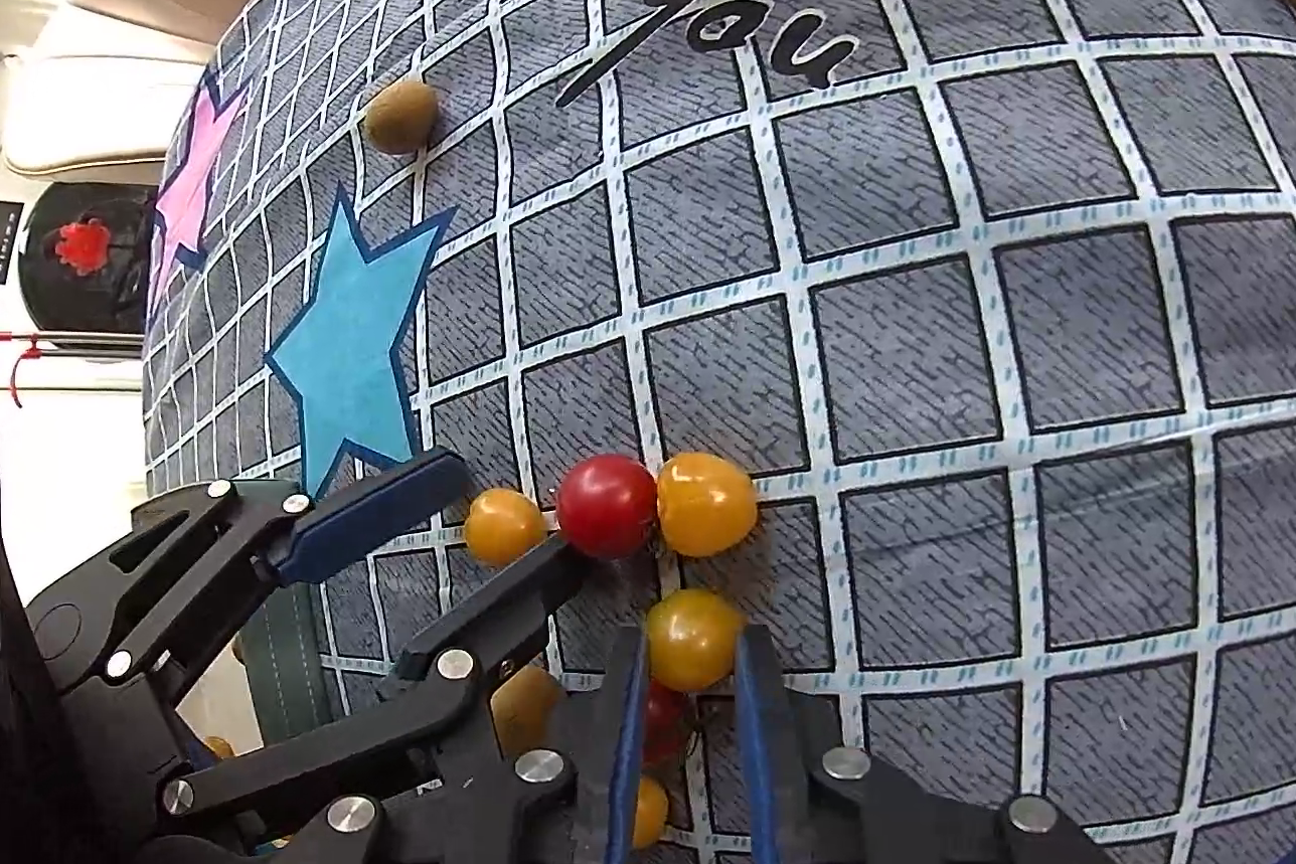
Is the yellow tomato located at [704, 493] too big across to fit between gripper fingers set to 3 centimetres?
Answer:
No
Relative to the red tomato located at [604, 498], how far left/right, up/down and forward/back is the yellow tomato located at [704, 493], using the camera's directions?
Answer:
Right 2.0 centimetres / up 0.1 centimetres / back 0.8 centimetres
